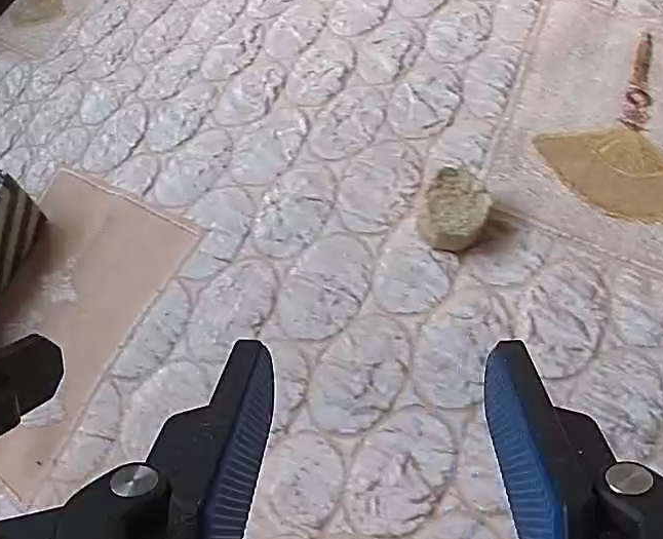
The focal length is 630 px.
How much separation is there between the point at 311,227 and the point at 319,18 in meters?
0.127

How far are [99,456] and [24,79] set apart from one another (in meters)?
0.244

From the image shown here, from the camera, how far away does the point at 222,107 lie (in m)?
0.291

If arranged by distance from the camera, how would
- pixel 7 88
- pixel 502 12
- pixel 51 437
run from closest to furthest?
pixel 51 437, pixel 502 12, pixel 7 88

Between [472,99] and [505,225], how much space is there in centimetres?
6.6

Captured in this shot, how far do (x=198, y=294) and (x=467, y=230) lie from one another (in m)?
0.105

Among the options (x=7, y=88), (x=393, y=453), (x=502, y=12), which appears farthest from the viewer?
(x=7, y=88)

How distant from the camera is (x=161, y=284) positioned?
24.9 cm

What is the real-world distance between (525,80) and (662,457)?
0.169 m

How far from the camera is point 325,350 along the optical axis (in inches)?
8.72

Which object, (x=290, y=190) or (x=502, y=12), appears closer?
(x=290, y=190)

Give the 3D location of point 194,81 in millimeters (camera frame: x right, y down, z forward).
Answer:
(-71, -94, 307)

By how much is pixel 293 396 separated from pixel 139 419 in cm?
6.0

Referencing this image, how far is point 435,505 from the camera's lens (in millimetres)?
188

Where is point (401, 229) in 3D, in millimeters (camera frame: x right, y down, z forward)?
(27, -15, 239)

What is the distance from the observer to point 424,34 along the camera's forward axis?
11.28 inches

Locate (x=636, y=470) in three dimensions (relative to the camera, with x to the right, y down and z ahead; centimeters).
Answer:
(4.2, 2.9, 7.8)

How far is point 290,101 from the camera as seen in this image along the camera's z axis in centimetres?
28.3

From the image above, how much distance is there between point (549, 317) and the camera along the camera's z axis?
207 mm

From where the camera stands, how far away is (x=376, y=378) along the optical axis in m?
0.212

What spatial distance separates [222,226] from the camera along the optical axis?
0.256 m

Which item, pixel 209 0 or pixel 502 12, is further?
pixel 209 0

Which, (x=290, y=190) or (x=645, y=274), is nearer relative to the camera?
(x=645, y=274)
